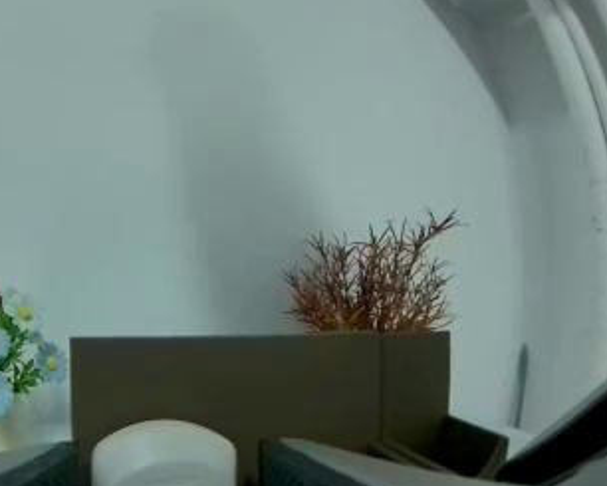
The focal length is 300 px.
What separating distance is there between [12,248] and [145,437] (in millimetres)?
315

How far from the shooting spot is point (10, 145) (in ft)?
0.786

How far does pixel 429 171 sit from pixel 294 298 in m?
0.456

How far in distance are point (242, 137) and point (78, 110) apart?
0.225 meters

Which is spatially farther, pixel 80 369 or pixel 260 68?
pixel 260 68

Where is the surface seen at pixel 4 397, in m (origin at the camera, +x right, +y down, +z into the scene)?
(-0.188, 0.099, 0.111)

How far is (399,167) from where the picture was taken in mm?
630

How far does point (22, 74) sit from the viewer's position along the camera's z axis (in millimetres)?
259

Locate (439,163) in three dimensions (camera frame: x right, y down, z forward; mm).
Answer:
(314, -182, 729)

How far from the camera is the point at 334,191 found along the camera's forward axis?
1.683ft

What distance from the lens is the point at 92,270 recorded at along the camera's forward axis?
0.275 m

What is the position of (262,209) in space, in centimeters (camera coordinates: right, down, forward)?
(-5.4, -4.7, 42.6)

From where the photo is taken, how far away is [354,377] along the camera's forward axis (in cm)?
15.9

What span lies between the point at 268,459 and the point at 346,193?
1.588 ft

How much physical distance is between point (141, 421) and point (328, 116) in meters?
0.542

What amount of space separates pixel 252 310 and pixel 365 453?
0.852ft

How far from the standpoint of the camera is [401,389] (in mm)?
182

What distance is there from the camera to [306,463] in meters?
0.061

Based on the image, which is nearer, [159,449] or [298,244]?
[159,449]

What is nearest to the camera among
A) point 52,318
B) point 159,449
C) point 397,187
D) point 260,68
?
point 159,449

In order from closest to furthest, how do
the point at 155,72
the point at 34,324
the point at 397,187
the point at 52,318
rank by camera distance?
the point at 34,324 → the point at 52,318 → the point at 155,72 → the point at 397,187

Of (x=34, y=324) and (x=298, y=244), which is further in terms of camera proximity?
(x=298, y=244)

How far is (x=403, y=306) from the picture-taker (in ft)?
1.269
